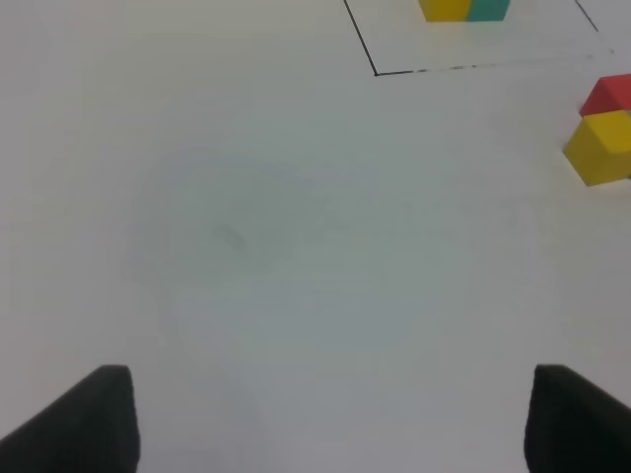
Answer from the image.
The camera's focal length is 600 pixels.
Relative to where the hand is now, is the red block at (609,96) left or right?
right

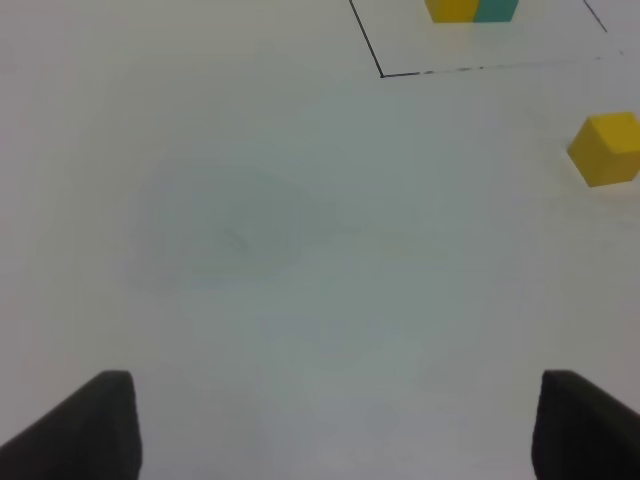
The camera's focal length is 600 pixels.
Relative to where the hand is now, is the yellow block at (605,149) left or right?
right

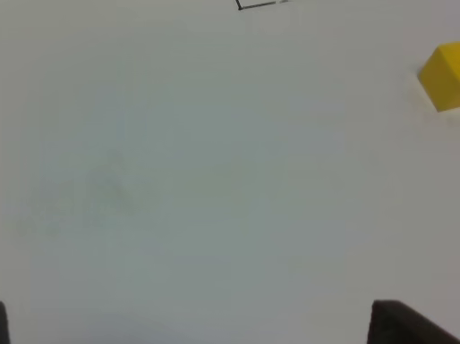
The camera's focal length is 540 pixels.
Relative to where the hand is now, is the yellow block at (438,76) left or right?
right

